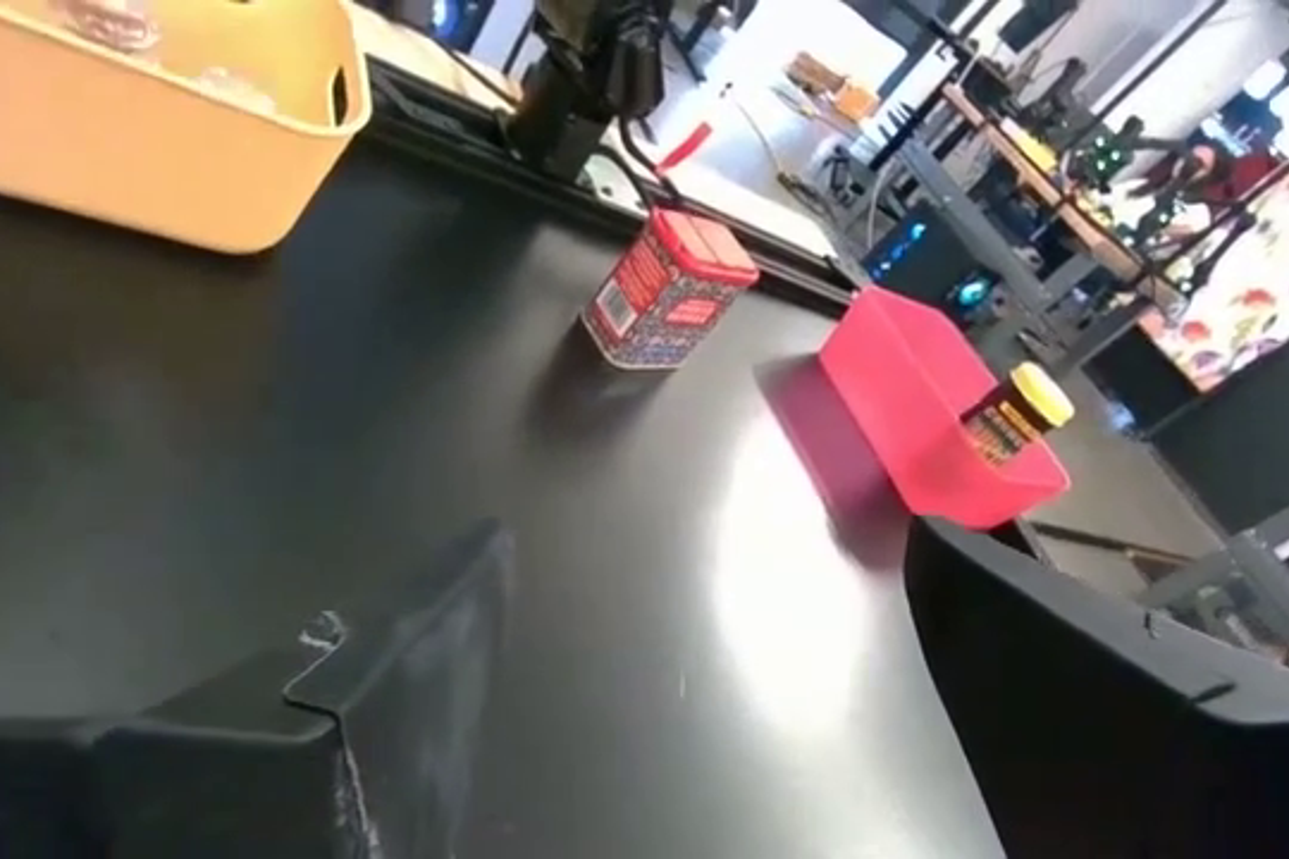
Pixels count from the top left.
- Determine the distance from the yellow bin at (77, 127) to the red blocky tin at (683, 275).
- about 260 millimeters
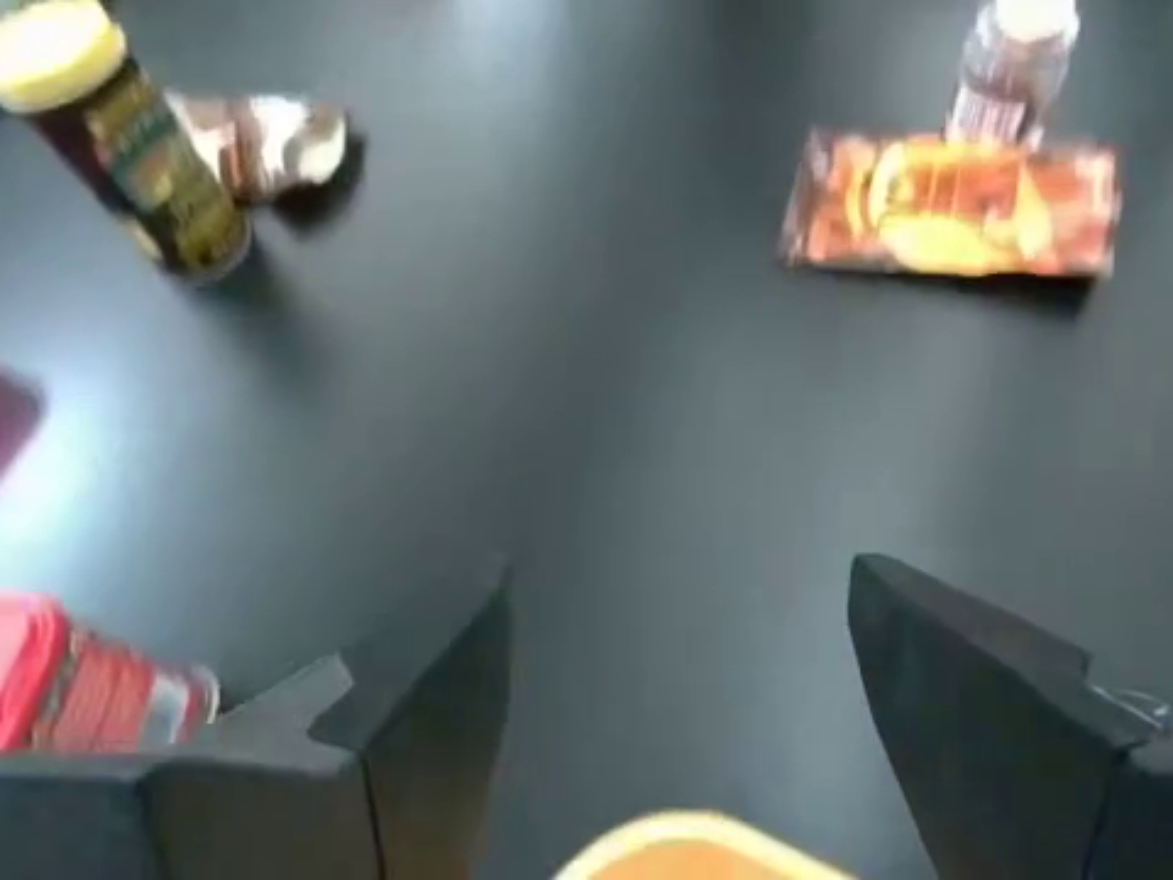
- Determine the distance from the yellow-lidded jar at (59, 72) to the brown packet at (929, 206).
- about 336 millimeters
